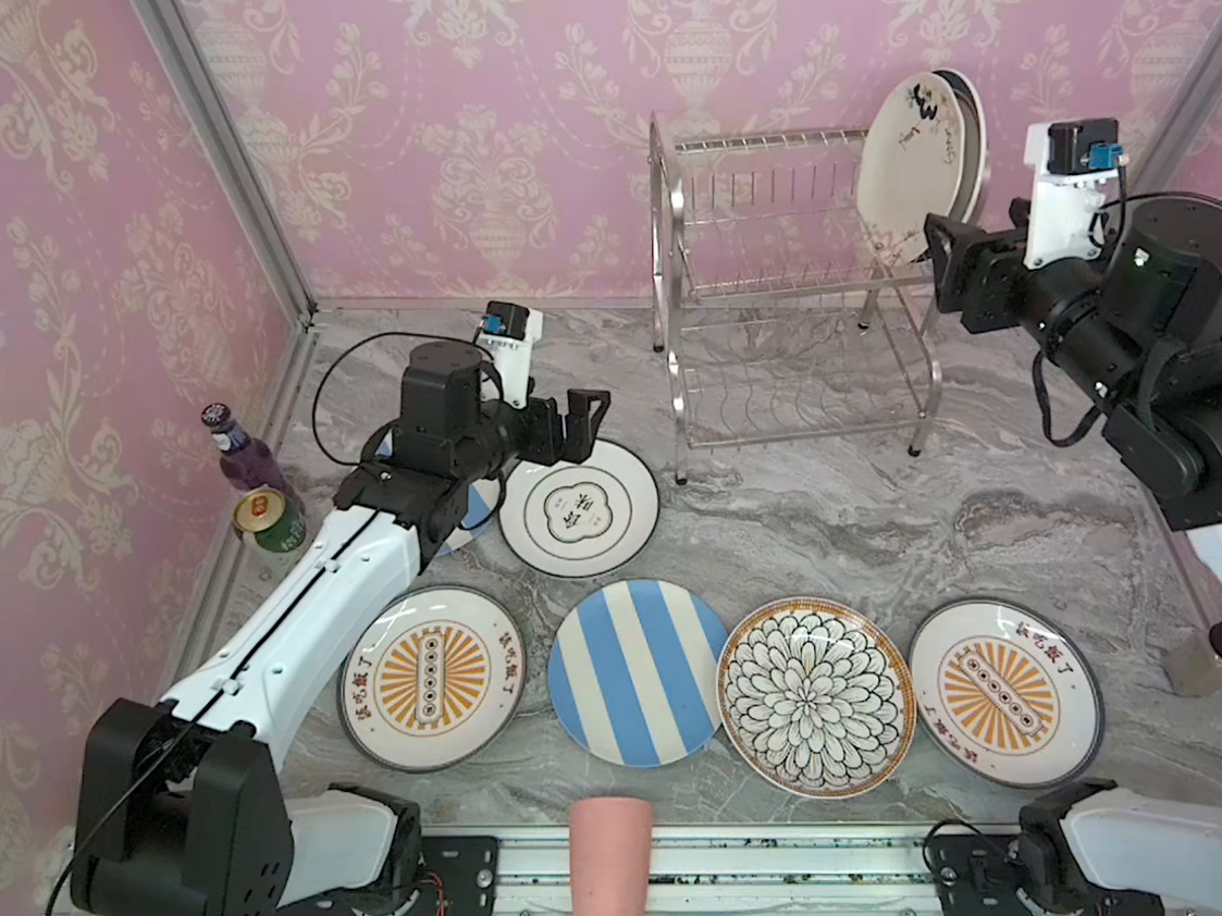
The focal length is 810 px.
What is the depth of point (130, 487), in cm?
87.9
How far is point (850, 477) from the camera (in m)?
1.040
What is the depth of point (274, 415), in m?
1.164
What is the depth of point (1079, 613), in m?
0.927
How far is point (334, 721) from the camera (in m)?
0.843
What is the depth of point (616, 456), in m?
1.034
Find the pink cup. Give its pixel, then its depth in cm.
(612, 841), 72.3 cm
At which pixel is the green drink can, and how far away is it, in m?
(275, 521), 0.881 m
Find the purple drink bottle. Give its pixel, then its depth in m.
(246, 461), 0.895 m
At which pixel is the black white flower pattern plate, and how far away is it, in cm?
(817, 695), 86.0 cm
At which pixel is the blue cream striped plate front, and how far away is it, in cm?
(638, 672), 88.2 cm
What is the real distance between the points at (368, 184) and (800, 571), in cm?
76.7
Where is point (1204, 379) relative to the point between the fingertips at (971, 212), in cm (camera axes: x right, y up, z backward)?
6.6, -12.9, 16.6
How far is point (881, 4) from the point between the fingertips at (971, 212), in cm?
41.1
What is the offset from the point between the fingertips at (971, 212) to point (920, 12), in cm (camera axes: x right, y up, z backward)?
6.0, 29.0, -29.6
